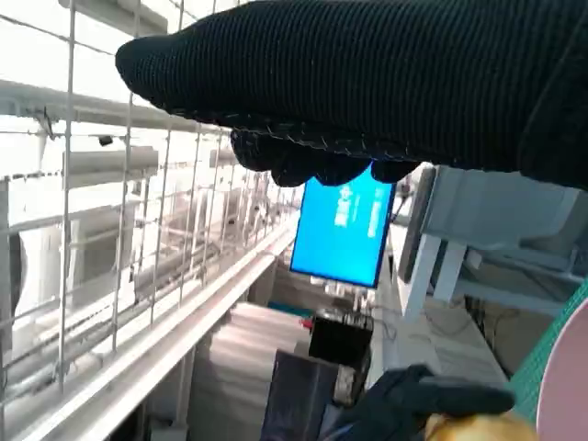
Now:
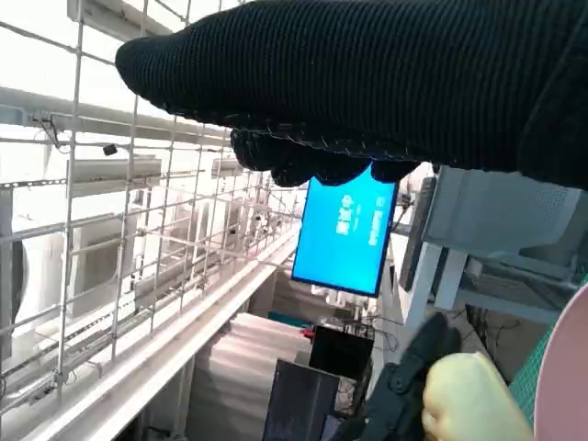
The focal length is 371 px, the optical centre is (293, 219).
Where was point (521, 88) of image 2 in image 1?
on the gripper
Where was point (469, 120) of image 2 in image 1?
on the gripper
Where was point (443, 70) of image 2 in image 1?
on the gripper
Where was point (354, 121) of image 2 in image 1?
on the gripper
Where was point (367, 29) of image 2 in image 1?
on the gripper
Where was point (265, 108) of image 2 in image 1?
on the gripper
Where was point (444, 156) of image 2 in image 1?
on the gripper
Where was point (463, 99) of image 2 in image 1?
on the gripper
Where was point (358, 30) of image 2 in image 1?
on the gripper
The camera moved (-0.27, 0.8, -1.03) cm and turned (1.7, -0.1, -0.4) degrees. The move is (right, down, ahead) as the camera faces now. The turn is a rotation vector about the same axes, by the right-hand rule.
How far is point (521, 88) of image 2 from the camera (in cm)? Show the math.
In image 1: it moves with the camera, so can't triangulate
Depth: about 5.3 cm
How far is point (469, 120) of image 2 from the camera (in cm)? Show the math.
In image 1: it moves with the camera, so can't triangulate
Depth: about 5.7 cm
